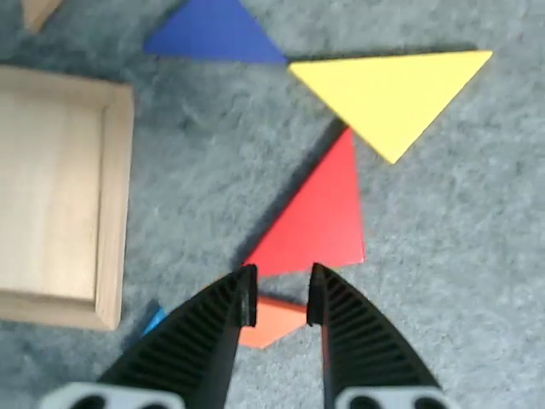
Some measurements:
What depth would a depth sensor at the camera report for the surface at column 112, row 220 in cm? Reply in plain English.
In this image, the depth of the surface at column 112, row 220 is roughly 18.7cm.
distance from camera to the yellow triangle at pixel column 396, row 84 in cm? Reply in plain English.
The yellow triangle at pixel column 396, row 84 appears at a camera distance of 18.1cm.
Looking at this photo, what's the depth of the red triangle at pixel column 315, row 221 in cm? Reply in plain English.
The red triangle at pixel column 315, row 221 sits 19.1cm from the camera.
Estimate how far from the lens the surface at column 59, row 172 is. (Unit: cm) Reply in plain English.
The camera is separated from the surface at column 59, row 172 by 18.8cm.
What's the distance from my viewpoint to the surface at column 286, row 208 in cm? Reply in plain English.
The surface at column 286, row 208 sits 19.1cm from the camera.
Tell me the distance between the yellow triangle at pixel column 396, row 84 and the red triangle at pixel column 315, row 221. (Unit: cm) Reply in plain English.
The estimated distance from the red triangle at pixel column 315, row 221 to the yellow triangle at pixel column 396, row 84 is 7.5cm.
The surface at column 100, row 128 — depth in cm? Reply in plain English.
From the viewpoint of this photo, the surface at column 100, row 128 is 18.5cm away.
